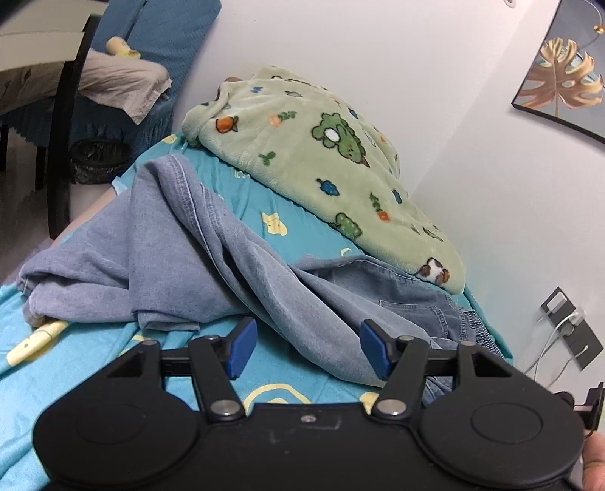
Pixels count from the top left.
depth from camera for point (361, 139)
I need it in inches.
about 30.3in
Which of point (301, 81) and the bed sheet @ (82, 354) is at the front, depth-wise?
the bed sheet @ (82, 354)
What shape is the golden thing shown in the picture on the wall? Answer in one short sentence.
It is shaped like a leaf with deep splits along its edges.
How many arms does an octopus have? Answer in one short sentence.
An octopus has eight arms.
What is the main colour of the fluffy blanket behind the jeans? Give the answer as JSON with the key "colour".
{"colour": "light green"}
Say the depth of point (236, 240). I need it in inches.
about 9.0in
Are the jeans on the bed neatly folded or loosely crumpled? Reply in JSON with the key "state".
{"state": "loosely crumpled"}
